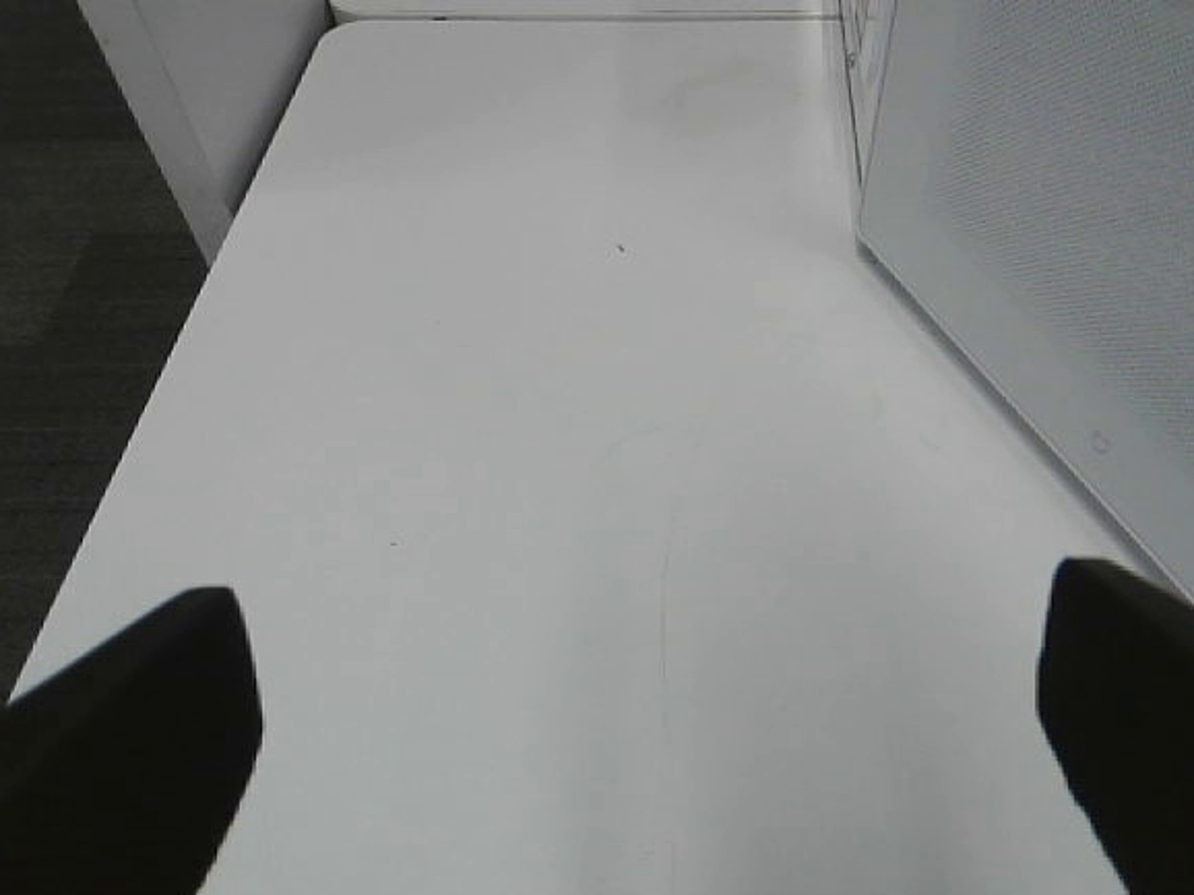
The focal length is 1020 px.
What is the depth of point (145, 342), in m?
1.542
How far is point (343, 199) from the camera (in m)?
0.587
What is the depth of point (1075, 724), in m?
0.116
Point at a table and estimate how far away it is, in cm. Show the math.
Position in the image: (513, 414)
Opposite edges: (102, 506), (1081, 506)
Size in the image = 1081 - 102 = 979 px
Physical size: about 42.3 cm
Distance = focal length * physical size / size in the image = 1020 * 42.3 / 979 = 44.1 cm
